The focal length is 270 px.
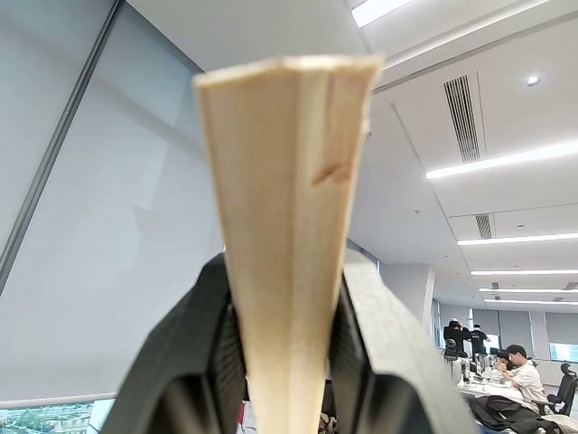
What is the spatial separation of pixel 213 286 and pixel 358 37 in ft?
5.968

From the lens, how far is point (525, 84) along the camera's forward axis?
1.631 metres

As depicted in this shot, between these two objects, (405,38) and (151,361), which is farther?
(405,38)

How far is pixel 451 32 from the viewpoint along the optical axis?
140.9cm

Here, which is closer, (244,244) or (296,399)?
(244,244)

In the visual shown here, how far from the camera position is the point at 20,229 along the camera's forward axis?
1124 millimetres

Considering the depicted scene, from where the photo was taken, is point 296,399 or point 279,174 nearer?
point 279,174

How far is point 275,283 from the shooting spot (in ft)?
0.203

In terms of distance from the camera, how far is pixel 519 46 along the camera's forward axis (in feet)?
4.711

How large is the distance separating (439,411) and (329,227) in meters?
0.038

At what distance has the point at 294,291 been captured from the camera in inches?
2.47

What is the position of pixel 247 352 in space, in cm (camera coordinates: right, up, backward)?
(-1.1, -3.2, -7.3)

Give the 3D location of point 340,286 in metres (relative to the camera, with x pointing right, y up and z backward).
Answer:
(0.013, -0.014, -0.070)

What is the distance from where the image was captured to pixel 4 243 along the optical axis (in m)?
1.081

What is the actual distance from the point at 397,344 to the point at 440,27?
187.4cm

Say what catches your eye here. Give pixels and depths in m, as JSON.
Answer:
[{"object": "wooden leg", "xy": [289, 207], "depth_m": 0.055}]

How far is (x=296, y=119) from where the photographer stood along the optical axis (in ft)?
0.157

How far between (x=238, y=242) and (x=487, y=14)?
1.894m
